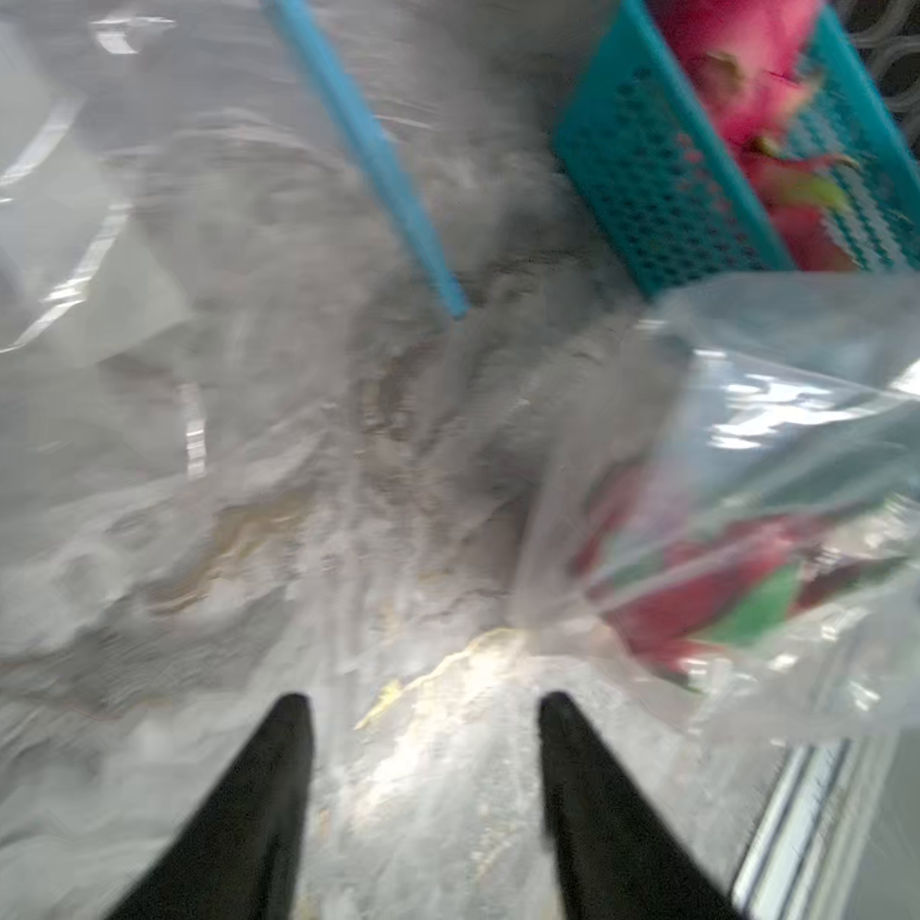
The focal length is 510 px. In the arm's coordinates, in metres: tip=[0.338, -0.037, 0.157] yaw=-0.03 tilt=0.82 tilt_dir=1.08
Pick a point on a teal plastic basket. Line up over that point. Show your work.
Teal plastic basket: at (659, 180)
Going straight down, the gripper lands at: (288, 639)
Gap right in the picture ≈ 0.200 m
Gap up in the picture ≈ 0.245 m
Picture right, in the arm's axes = (cos(yaw), sin(yaw)) = (cos(-0.03), sin(-0.03)) = (1.000, -0.030)
Picture up, in the arm's axes = (-sin(yaw), cos(yaw)) = (0.030, 1.000)
Move = gap right × picture right + gap up × picture up = 0.200 × (1.000, -0.030) + 0.245 × (0.030, 1.000) = (0.207, 0.239) m
Goal = tip + move = (0.338, -0.037) + (0.207, 0.239) = (0.545, 0.202) m
Distance to move = √(0.207² + 0.239²) = 0.316 m
Lined up already (within 0.02 m)? 0.316 ≥ 0.02, so no
